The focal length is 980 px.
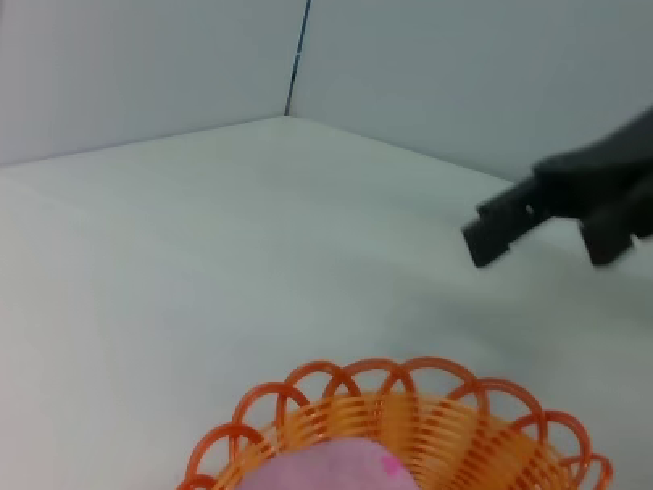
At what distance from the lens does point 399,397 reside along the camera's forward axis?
369 mm

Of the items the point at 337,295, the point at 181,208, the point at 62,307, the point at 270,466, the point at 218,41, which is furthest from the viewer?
the point at 218,41

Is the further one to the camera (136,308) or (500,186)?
(500,186)

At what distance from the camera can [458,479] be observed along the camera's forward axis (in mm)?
354

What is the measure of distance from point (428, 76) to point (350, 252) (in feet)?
0.934

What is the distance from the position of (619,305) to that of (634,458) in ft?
0.619

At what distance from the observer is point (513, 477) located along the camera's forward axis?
0.341 metres

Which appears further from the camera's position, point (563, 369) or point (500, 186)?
point (500, 186)

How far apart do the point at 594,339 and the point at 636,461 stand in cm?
12.6

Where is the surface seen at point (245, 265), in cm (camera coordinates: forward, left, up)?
(54.2, 4.4, -1.1)

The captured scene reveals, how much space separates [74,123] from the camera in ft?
2.144

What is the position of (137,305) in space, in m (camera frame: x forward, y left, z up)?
(0.469, 0.089, -0.028)

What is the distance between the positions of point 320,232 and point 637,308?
0.199 meters

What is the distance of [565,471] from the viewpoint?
325mm

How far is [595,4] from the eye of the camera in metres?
0.759

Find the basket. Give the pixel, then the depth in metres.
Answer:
(515, 469), 0.343 metres

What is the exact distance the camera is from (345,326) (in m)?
0.491

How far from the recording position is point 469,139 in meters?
0.827
